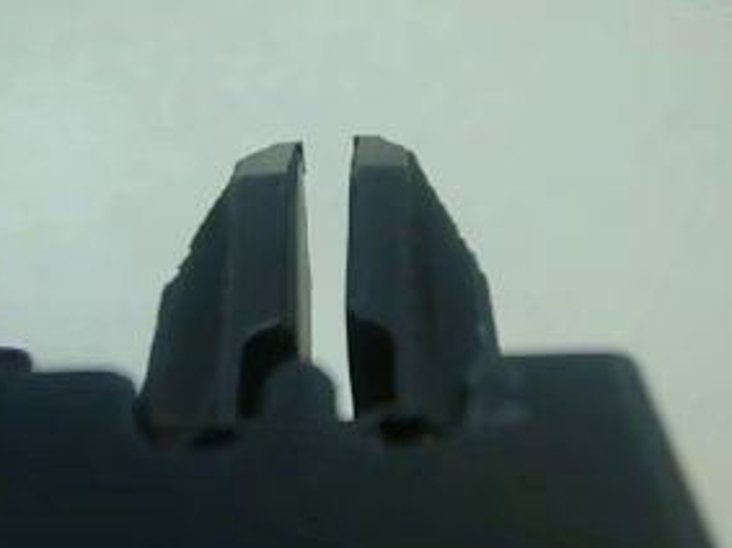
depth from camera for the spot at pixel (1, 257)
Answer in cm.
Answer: approximately 21.9 centimeters
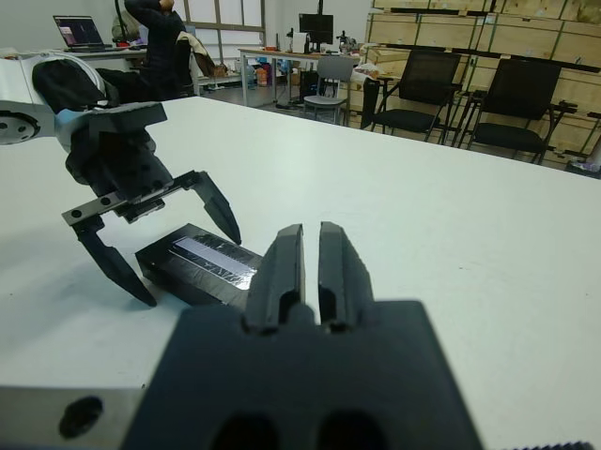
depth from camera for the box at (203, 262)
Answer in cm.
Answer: approximately 22.4 centimeters
